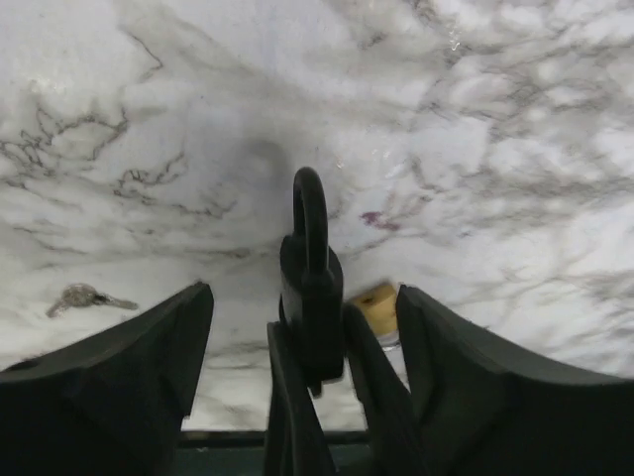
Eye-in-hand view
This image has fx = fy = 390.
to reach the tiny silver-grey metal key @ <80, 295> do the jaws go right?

nope

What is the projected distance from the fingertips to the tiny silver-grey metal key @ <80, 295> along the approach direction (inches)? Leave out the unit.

0.9

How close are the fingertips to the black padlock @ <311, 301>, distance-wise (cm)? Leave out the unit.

0.7

